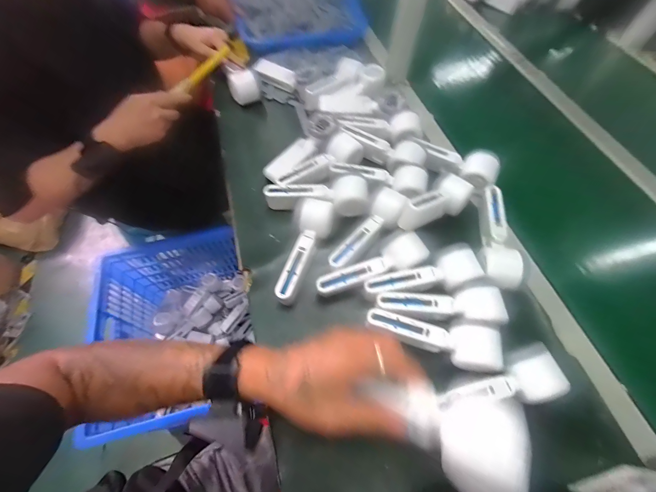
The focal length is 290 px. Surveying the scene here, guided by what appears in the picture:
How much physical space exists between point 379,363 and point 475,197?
1.229ft

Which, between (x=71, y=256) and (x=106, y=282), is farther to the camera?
(x=71, y=256)

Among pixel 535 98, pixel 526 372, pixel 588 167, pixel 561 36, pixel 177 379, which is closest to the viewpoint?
pixel 177 379

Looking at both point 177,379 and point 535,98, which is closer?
point 177,379

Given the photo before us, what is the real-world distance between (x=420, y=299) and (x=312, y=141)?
0.34m

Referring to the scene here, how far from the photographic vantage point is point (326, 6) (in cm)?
73.4

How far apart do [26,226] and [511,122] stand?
63.47 inches

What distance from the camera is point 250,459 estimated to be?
1.475ft

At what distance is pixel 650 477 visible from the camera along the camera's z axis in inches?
11.34

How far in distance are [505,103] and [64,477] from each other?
5.182 feet

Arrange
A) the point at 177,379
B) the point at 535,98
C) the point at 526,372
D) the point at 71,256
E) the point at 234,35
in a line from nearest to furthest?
the point at 177,379 < the point at 526,372 < the point at 234,35 < the point at 535,98 < the point at 71,256

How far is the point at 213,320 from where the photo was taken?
3.174 feet

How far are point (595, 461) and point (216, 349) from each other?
1.463 ft

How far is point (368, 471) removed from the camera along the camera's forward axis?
33.8cm

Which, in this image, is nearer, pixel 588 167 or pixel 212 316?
pixel 588 167

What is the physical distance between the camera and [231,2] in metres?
0.72

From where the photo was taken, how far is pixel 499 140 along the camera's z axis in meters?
0.82

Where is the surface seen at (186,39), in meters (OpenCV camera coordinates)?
(-0.290, -0.423, 0.594)

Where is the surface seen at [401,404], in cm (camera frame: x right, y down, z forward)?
(6.5, 14.0, 25.6)

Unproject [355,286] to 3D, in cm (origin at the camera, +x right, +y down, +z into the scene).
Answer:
(3.7, 5.5, 39.5)

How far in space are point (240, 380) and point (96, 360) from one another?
0.497 ft

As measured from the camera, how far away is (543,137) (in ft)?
2.42

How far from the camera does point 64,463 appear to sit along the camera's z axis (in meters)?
0.80
